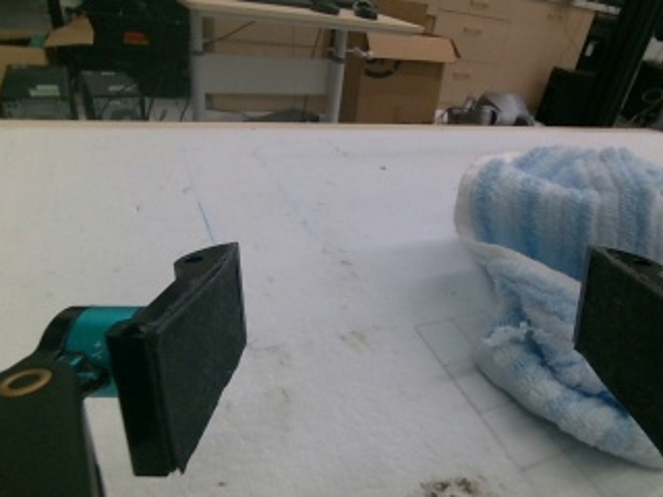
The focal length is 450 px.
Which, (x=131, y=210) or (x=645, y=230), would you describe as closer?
(x=645, y=230)

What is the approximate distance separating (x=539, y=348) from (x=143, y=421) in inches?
5.58

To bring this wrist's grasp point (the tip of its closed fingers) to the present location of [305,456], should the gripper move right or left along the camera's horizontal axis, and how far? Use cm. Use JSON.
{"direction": "left", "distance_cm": 2.7}

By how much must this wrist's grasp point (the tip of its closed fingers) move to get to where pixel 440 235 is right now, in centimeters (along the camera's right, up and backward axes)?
(4.9, 1.6, -16.1)

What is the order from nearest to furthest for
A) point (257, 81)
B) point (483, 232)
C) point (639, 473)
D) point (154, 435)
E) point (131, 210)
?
point (154, 435)
point (639, 473)
point (483, 232)
point (131, 210)
point (257, 81)

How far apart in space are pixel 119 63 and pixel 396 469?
8.560 feet

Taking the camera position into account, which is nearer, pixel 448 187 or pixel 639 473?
pixel 639 473

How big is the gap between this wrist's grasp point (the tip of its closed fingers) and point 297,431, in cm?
7.0

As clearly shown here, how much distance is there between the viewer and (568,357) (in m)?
0.152

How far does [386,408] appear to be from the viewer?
0.524 ft

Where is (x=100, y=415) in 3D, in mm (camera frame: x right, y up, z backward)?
(-68, -50, -139)

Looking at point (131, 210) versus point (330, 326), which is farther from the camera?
point (131, 210)

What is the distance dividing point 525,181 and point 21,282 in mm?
213

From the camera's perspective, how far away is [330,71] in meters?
1.973

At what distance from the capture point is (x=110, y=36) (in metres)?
2.267

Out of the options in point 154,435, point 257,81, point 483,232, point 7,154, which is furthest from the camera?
point 257,81

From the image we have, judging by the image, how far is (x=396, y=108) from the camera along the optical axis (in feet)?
8.287

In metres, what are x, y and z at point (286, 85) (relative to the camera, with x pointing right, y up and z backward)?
(-0.189, 0.704, -1.964)

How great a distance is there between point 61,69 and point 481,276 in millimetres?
1742

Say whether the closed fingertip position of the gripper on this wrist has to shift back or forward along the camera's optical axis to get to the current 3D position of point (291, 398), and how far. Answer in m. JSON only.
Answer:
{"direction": "forward", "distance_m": 0.047}

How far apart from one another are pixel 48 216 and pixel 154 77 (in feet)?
7.963

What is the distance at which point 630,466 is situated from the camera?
147 millimetres

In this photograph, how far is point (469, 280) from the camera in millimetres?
234

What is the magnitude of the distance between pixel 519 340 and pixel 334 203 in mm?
160

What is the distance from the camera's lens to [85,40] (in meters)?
2.210

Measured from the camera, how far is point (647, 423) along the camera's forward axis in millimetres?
75

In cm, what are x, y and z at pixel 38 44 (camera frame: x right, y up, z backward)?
(-133.4, 93.4, -215.5)
